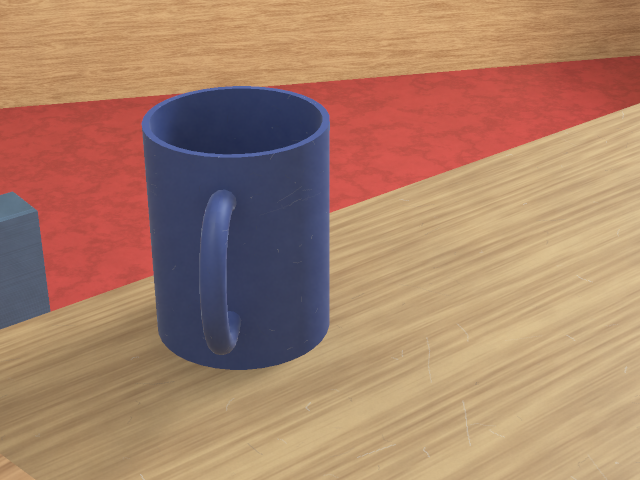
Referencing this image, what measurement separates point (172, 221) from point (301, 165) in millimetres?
57

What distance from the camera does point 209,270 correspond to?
0.432 metres

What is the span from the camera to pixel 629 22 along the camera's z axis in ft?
10.177

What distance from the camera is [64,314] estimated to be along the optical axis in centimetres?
53.2

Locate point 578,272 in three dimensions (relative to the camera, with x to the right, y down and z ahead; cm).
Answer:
(12.4, 1.6, 56.5)

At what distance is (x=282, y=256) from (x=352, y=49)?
2.537 metres

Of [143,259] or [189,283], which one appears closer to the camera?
[189,283]

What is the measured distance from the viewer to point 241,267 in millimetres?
470

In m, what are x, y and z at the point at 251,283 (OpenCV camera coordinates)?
(-0.027, 0.017, 0.474)

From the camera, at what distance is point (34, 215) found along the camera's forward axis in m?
1.782

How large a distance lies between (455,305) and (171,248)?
139mm

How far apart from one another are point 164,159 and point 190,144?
0.057m

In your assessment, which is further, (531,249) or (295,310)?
(531,249)

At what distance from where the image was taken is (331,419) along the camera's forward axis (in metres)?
0.463

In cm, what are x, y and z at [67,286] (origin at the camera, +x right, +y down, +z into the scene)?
(-44.4, 8.2, 208.1)

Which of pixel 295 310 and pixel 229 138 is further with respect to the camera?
pixel 229 138

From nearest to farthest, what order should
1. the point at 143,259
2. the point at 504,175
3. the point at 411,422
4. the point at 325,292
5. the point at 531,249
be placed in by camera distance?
the point at 411,422, the point at 325,292, the point at 531,249, the point at 504,175, the point at 143,259

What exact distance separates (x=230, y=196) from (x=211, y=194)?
0.033 ft

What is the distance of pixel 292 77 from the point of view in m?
2.960

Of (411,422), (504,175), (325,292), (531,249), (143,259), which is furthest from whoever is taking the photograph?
(143,259)

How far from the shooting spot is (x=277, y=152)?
1.482 feet

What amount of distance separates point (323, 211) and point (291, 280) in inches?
1.23

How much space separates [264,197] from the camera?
18.03 inches
